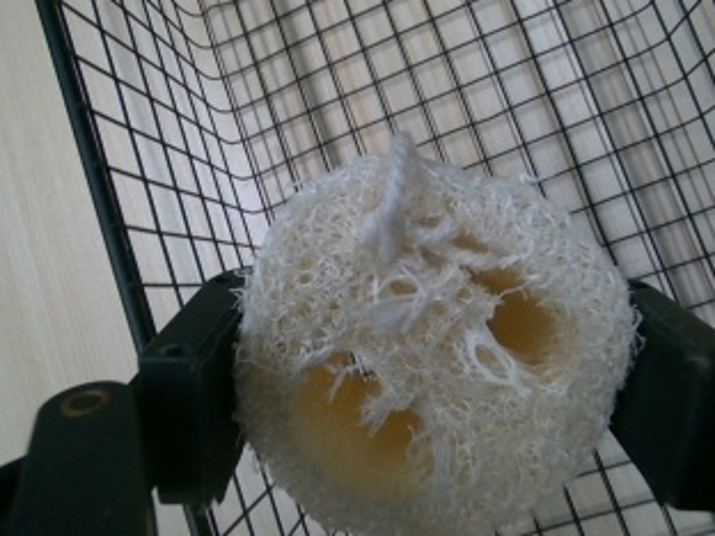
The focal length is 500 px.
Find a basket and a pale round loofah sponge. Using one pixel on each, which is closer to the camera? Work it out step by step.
Basket: at (654, 95), depth ~ 15.6 cm
Pale round loofah sponge: at (438, 324), depth ~ 6.2 cm
Comparison: 6.2 < 15.6
Answer: pale round loofah sponge
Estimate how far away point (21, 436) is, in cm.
19.3
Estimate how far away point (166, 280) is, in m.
0.184
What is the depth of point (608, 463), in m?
0.155
